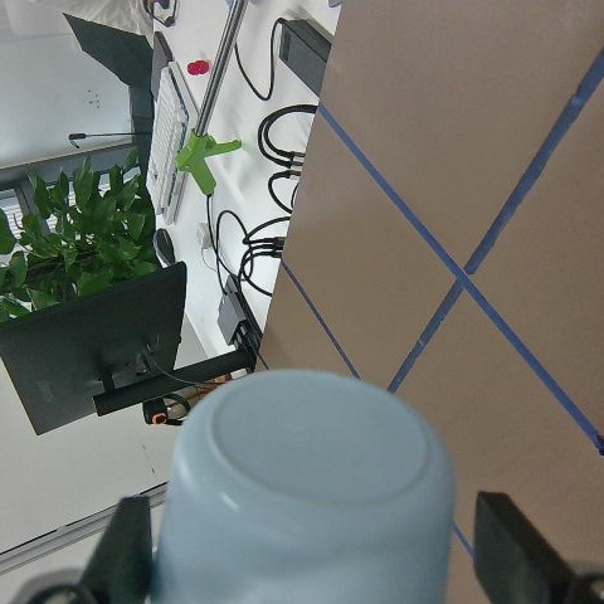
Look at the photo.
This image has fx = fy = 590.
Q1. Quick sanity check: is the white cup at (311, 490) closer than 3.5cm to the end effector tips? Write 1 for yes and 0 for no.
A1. 0

